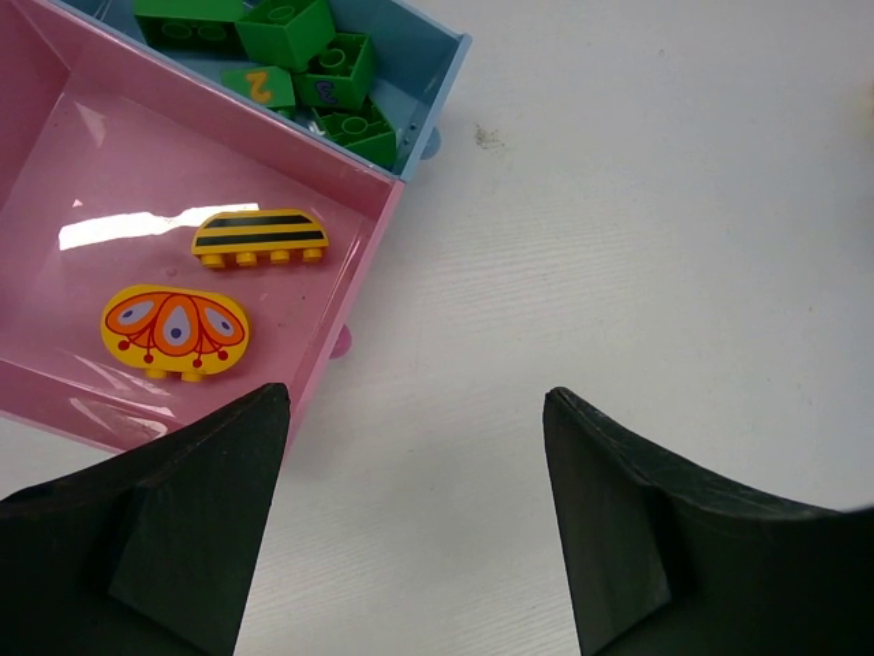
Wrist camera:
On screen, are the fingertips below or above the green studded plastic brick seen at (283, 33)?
In the image, the fingertips are below the green studded plastic brick seen at (283, 33).

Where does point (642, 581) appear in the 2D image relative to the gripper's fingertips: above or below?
In the 2D image, point (642, 581) is below the gripper's fingertips.

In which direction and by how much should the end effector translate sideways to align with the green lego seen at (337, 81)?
Estimate: 4.0 cm to the left.

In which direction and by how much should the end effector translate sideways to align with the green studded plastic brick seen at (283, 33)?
Estimate: 6.1 cm to the left.

